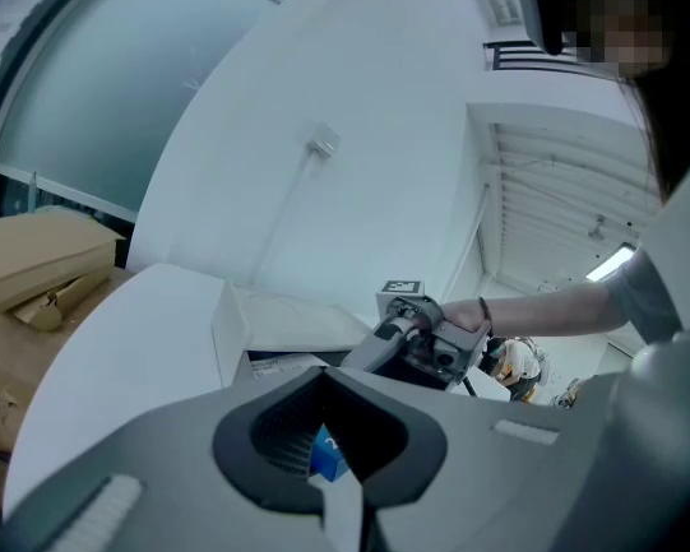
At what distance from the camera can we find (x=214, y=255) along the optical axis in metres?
0.445

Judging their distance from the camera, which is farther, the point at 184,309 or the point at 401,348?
the point at 184,309

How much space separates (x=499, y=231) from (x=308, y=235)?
3.544 meters

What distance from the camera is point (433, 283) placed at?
62.64 inches

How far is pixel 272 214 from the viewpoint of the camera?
515 mm

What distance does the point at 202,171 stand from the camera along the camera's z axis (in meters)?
0.344

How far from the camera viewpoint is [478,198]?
1.779 m

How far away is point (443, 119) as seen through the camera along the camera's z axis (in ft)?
2.873

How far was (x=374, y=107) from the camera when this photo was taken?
1.905 feet

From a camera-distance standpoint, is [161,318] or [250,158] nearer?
[161,318]

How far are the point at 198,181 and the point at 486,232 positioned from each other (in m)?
3.754

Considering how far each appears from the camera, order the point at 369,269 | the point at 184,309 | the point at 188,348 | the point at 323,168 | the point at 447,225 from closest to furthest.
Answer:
the point at 188,348
the point at 184,309
the point at 323,168
the point at 369,269
the point at 447,225

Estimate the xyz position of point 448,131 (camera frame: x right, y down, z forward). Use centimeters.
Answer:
(65.4, -87.4, 95.3)

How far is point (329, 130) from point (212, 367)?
2.126 ft

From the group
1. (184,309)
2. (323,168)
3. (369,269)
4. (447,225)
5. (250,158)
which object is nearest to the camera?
(184,309)

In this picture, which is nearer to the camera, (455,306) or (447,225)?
(455,306)

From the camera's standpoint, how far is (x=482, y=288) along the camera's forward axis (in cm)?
446.9

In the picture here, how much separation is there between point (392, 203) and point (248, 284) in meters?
0.690

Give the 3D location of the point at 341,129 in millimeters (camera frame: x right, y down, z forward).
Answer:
(-3, -482, 541)

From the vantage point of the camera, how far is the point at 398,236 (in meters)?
0.966

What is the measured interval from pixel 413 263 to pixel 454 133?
91.5cm

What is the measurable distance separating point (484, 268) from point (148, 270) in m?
5.560

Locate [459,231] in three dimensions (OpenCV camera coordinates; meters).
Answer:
(1.062, -0.405, 1.637)
